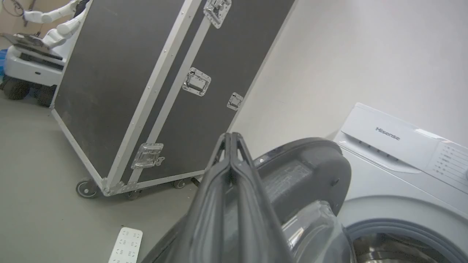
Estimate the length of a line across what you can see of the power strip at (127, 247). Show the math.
Real size ≈ 9.9 cm
Opposite edges: (115, 244), (139, 250)
Size in pixels = √((139 − 115)² + (250 − 244)²) = 25 px
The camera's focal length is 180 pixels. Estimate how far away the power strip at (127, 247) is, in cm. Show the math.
Depth = focal length × real size ÷ size in pixels = 180 × 9.9 ÷ 25 = 71.3 cm
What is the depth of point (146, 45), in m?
0.73
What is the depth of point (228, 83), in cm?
103.9
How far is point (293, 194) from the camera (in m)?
0.19
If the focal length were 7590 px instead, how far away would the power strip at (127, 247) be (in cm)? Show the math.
Depth = focal length × real size ÷ size in pixels = 7590 × 9.9 ÷ 25 = 3005.6 cm
